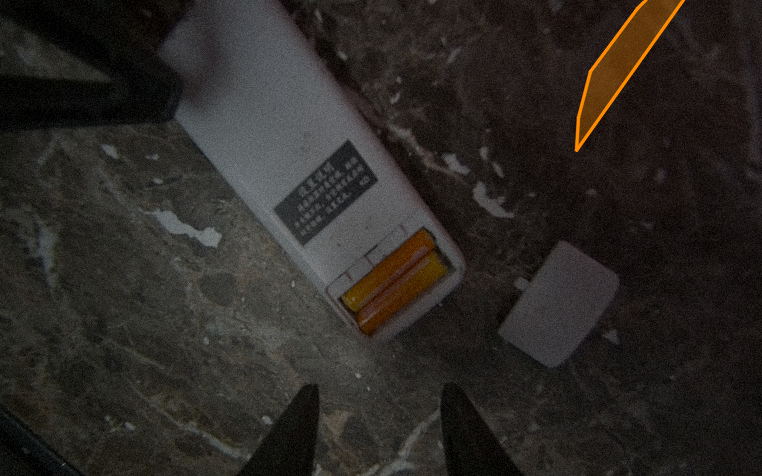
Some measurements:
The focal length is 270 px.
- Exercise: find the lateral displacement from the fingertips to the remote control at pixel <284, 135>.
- Measured left/right from the fingertips, the remote control at pixel <284, 135> sits 1.3in left.
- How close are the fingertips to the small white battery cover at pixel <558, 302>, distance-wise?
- Right now, the small white battery cover at pixel <558, 302> is 3.5in from the gripper tips.
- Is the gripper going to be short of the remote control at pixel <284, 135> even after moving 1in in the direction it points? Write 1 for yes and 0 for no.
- 1
